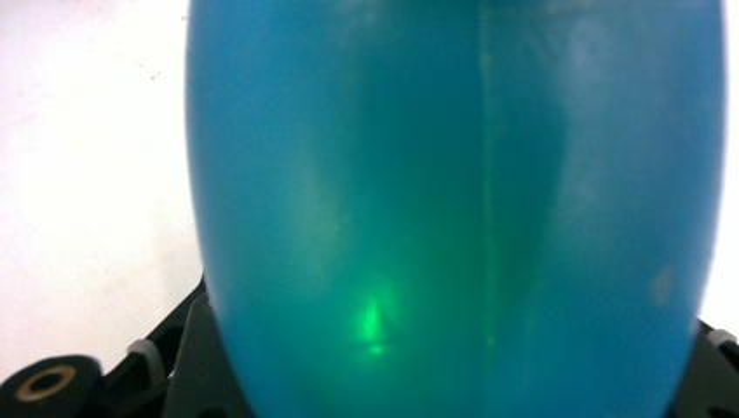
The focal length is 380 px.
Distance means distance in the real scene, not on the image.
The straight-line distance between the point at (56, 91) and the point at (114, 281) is 14.2 centimeters.
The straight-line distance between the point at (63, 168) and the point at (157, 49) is 9.7 centimeters.
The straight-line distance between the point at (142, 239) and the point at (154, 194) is 2.7 centimeters.
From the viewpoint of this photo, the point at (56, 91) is 24.3 centimeters away.
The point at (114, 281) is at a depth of 19.5 centimeters.
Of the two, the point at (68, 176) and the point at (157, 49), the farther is the point at (157, 49).
